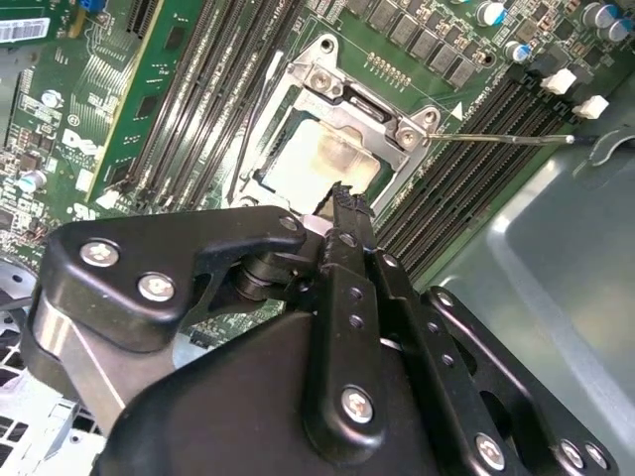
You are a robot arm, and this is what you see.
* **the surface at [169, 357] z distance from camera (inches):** 3
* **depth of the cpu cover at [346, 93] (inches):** 7
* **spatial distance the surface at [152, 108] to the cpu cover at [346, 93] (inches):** 3
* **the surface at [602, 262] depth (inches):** 6
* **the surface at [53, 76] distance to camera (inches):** 7
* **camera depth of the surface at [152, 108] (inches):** 6
